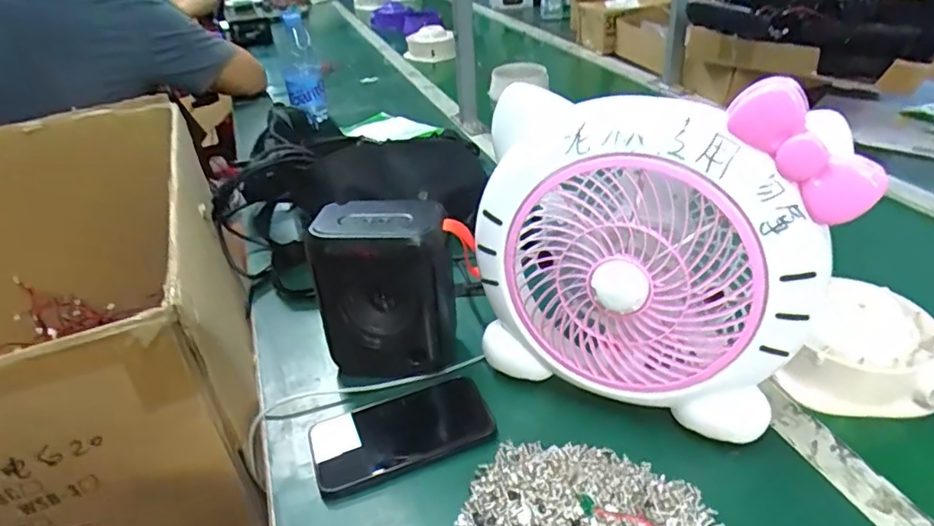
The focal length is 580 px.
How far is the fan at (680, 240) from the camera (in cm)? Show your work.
Endpoints: (484, 191), (887, 191)
Real span ~ 30.6 cm
Apparent span = 887 - 484 = 403 px
Depth = focal length * real span / apparent span = 580 * 30.6 / 403 = 44.0 cm
